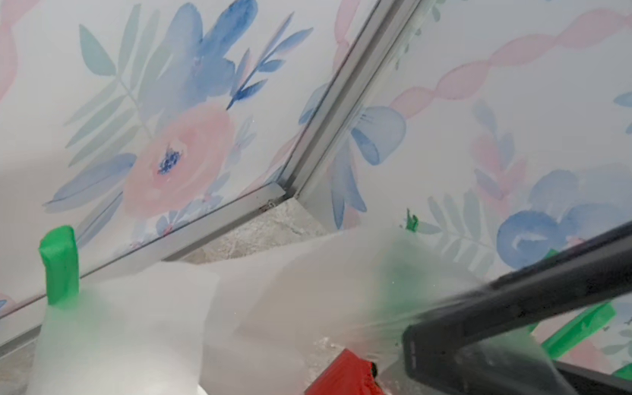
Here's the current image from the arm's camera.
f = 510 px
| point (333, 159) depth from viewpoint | 0.699m. |
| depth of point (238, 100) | 0.487m. |
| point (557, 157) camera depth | 0.576m. |
